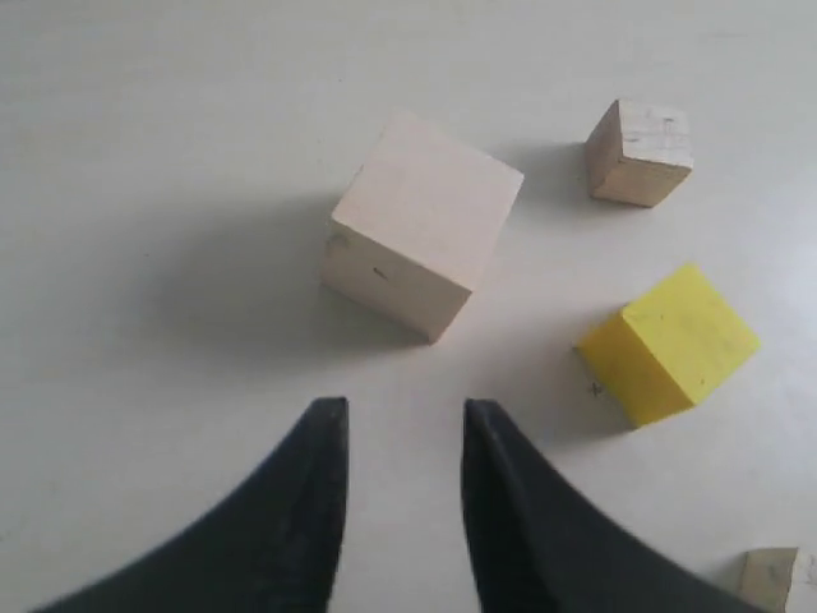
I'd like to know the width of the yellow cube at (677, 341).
Edge to edge, the yellow cube at (677, 341) spans 8.2 cm.
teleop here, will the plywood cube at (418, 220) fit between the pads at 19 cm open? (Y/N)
Y
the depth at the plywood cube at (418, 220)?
From the viewpoint of this photo, the plywood cube at (418, 220) is 31.7 cm away.
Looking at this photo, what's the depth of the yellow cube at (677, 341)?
The camera's distance to the yellow cube at (677, 341) comes out to 33.9 cm.
